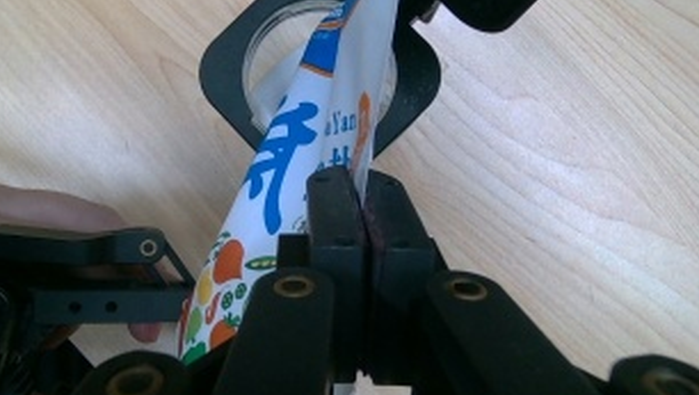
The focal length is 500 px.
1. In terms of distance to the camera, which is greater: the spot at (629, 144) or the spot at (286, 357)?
The spot at (629, 144) is deeper.
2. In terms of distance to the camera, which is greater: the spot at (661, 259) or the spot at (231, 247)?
The spot at (661, 259) is deeper.
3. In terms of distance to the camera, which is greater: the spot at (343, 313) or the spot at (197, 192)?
The spot at (197, 192) is deeper.
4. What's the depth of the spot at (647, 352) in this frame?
The depth is 26.9 cm.
